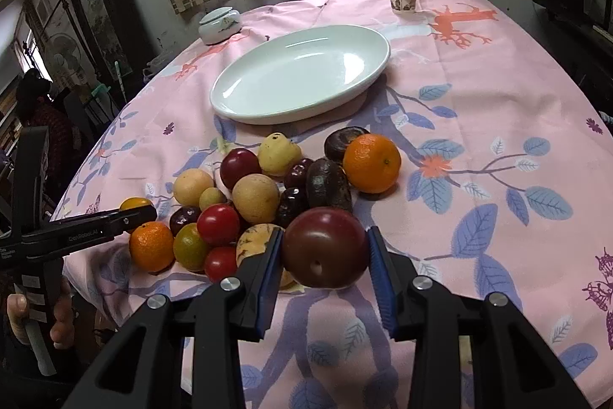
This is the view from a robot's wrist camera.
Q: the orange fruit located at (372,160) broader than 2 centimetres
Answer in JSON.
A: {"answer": true}
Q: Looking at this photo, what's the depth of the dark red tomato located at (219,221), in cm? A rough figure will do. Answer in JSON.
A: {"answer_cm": 17}
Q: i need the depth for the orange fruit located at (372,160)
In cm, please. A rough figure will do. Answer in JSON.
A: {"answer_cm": 18}
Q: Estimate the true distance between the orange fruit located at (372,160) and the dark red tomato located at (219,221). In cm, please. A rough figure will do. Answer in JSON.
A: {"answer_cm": 12}
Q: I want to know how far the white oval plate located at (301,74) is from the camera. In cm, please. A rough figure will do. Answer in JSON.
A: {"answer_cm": 36}
